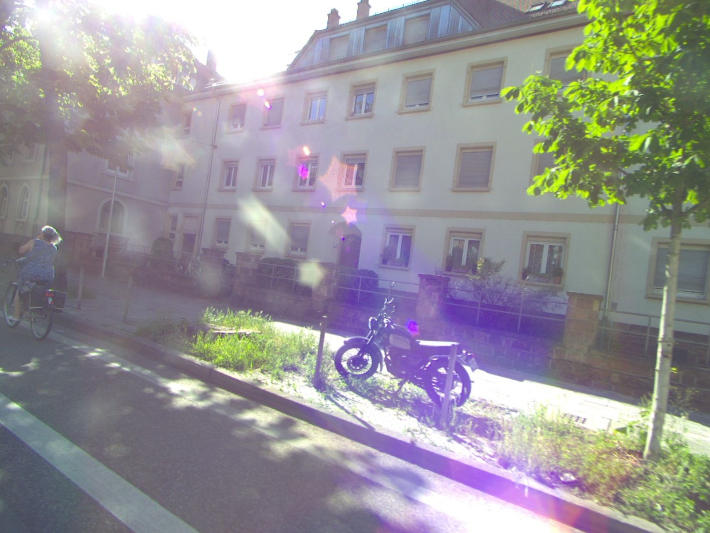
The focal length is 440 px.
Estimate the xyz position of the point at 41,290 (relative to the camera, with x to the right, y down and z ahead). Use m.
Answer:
(-4.60, 0.34, 6.48)

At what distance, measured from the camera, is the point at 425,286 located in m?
9.80

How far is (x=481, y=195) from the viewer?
15429 mm

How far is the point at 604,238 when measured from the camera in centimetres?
1309

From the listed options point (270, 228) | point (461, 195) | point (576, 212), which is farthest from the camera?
point (270, 228)

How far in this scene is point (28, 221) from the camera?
22764 millimetres

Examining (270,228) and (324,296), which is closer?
(324,296)

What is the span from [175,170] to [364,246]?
14662mm

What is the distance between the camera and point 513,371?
834cm

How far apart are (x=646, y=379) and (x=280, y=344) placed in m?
6.14

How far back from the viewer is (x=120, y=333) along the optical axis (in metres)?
7.28

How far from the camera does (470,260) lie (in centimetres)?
1536

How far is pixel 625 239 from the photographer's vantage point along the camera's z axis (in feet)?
41.9

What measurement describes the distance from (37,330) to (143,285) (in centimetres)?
967

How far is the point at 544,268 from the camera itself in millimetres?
14201

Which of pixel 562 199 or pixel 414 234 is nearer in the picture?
pixel 562 199

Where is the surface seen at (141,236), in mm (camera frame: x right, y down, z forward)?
(-12194, -1655, 25209)

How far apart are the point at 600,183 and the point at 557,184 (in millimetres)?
402

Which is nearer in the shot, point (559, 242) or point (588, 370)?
point (588, 370)

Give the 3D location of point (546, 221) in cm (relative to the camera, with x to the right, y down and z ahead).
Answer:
(621, -138, 1409)

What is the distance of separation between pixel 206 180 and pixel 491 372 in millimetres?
20833

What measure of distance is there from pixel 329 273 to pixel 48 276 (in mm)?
6103

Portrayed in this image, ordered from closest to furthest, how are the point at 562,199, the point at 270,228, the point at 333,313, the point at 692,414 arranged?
1. the point at 562,199
2. the point at 692,414
3. the point at 333,313
4. the point at 270,228
